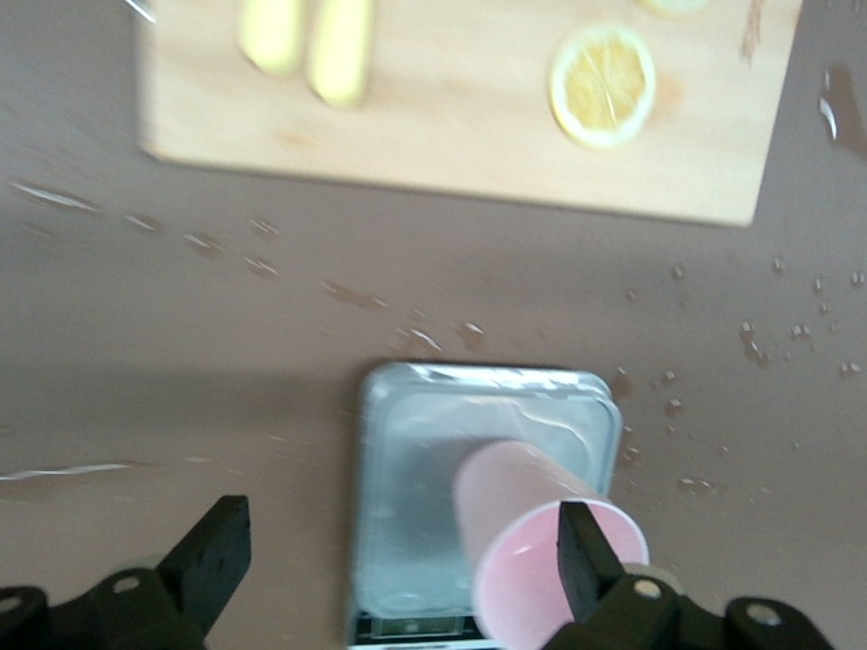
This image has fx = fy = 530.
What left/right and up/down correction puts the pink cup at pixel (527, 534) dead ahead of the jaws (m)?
0.05 right, 0.03 down
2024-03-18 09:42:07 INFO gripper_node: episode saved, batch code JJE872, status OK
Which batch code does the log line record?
JJE872
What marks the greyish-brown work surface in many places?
It is dotted with clear droplets and small puddles of liquid.
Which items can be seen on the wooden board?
Citrus slices and two long pale yellow pieces
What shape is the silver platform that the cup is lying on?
Rectangular with rounded corners
